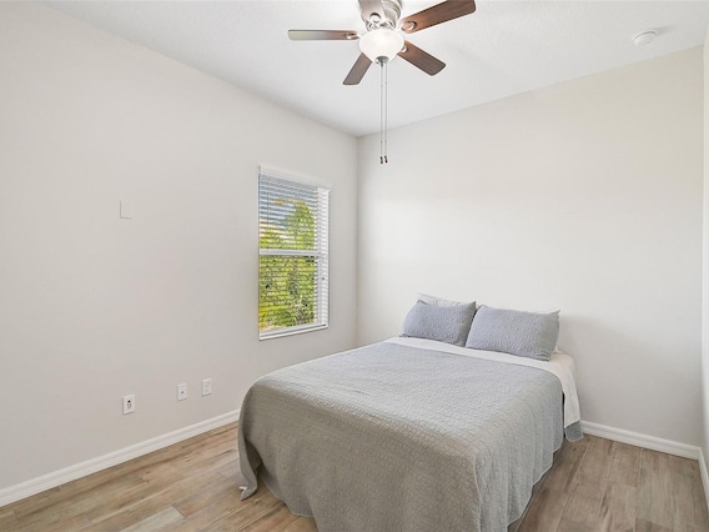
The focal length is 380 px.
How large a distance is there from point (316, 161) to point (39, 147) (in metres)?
2.17

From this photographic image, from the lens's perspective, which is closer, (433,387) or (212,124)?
(433,387)

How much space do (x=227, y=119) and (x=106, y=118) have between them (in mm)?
864

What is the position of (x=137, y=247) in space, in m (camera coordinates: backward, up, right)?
(-2.50, 0.12, -1.42)

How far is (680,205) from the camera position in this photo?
247 cm

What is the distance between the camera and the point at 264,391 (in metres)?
2.11

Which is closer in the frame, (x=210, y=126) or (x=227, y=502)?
(x=227, y=502)

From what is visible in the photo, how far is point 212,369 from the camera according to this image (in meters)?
2.94

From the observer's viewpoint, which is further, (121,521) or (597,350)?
(597,350)

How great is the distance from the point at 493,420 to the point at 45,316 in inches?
95.3

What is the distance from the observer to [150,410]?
257 centimetres

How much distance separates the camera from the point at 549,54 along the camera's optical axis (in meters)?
2.51

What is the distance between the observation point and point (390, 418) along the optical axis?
166 centimetres

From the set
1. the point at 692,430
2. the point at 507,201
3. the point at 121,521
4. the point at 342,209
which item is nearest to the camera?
the point at 121,521

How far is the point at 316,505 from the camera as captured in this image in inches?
68.8

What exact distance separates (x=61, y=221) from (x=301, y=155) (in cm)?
200

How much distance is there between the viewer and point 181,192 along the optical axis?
273 centimetres

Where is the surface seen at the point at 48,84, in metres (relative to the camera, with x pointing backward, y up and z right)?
(-2.14, 1.02, -1.72)

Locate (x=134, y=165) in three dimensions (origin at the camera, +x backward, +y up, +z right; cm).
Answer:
(-248, 65, -143)

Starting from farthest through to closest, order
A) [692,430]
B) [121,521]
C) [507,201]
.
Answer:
1. [507,201]
2. [692,430]
3. [121,521]

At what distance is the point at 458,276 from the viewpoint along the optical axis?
350cm

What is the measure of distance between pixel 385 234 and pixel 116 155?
2.47 meters

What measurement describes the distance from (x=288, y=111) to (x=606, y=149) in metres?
2.61
